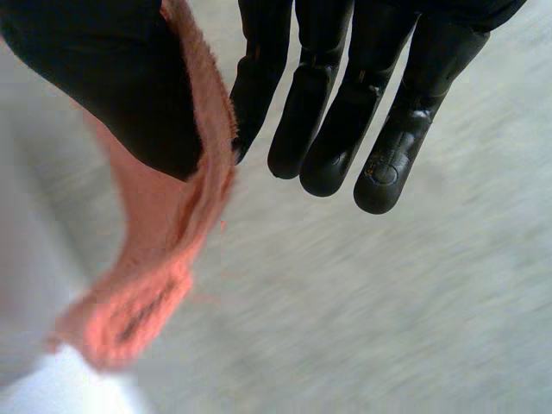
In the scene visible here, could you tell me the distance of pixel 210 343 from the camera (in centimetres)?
50.5

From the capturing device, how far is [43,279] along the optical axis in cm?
45.6

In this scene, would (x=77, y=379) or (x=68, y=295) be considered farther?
(x=68, y=295)

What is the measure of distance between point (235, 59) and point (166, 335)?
1.512 ft

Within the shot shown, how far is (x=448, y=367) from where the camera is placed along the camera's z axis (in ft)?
1.638

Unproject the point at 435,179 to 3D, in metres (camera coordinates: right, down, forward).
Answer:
(0.263, -0.039, 0.546)

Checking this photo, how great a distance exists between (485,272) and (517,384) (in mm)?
165

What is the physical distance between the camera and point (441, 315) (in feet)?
1.679

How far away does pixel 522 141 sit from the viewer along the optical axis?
55.8 centimetres

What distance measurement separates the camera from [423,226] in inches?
21.02

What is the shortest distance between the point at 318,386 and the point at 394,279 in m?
0.195

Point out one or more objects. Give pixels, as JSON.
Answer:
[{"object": "orange towel", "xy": [164, 258]}]

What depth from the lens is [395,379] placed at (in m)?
0.497

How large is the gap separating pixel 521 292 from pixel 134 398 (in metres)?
0.604

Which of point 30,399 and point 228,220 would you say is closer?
point 30,399

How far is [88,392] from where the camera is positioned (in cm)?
41.6

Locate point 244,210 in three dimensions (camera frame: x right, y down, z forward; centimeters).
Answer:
(-4.5, 1.1, 53.8)

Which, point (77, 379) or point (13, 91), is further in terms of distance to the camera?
point (13, 91)
